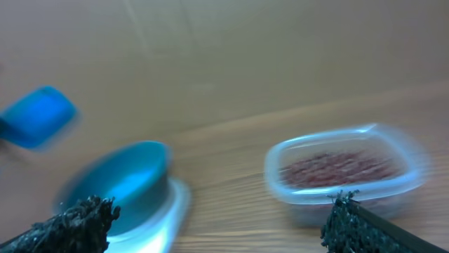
**Question:** How close are the fingertips to the teal bowl located at (125,176), distance-wise? Answer in a sentence.
**Answer:** I'd put it at 37.2 centimeters.

**Question:** Left or right: where is the blue scoop located at (21,122) relative to the jaws? Answer in a sentence.
**Answer:** That's left.

**Question:** How far does the hand have to reach forward to get level with the blue scoop located at (21,122)? Tell me briefly.
**Answer:** 17.3 centimeters forward.

